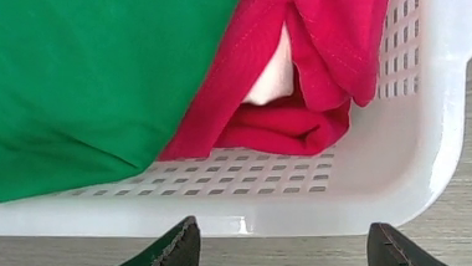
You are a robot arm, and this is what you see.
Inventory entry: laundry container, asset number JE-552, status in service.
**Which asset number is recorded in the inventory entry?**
JE-552

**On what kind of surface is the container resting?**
It is resting on a greyish surface with a wood-like grain.

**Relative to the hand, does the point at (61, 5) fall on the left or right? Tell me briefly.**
Hmm, left.

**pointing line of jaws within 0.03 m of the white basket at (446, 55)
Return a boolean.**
False

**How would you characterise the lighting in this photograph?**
Bright and fairly even

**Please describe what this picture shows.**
The picture shows green, red and white fabric in a white plastic basket with slotted openings, with two dark gripper tips at the lower edge.

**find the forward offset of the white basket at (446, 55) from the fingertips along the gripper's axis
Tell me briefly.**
Around 0.054 m to go.

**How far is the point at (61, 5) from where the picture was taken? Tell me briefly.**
I'd estimate 0.185 m.

